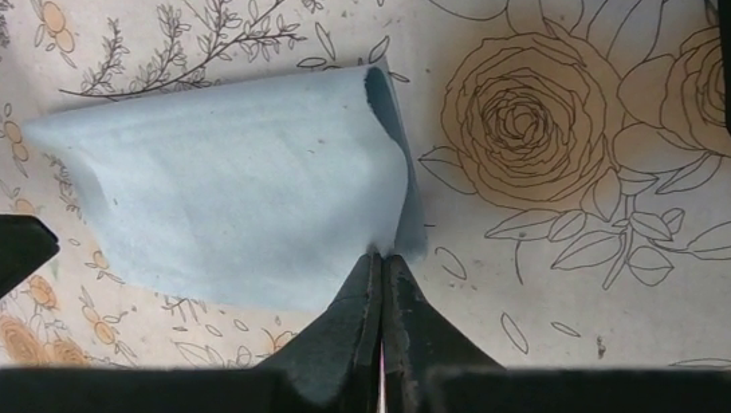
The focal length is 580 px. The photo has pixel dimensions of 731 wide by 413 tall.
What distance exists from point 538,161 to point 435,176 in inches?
1.02

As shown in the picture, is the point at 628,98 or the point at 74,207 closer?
the point at 628,98

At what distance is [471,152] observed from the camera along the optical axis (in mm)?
135

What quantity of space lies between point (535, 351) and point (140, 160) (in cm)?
13.4

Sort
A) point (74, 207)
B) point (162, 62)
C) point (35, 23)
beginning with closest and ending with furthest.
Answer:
point (162, 62), point (35, 23), point (74, 207)

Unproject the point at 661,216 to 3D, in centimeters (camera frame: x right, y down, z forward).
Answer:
(6.3, 0.2, 12.0)

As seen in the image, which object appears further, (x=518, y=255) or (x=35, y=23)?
(x=35, y=23)

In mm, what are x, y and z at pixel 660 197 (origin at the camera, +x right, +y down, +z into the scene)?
(62, -2, 119)

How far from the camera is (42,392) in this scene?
1.32 inches

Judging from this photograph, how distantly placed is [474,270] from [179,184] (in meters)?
0.097

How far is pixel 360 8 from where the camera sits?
0.134 m

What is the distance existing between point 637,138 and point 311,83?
0.077 meters

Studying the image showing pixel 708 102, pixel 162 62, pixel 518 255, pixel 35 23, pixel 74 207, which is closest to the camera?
pixel 708 102

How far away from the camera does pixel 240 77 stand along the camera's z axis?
15.9 cm

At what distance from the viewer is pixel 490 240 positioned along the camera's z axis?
0.469 ft

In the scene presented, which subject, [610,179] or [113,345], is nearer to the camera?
[610,179]

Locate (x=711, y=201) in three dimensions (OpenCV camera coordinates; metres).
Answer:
(0.070, -0.001, 0.114)

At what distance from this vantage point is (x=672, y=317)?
0.128 meters

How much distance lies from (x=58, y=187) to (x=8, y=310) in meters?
0.108

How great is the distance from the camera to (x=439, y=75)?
0.131 m

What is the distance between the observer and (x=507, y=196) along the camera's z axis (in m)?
0.136

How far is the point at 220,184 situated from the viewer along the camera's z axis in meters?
0.177
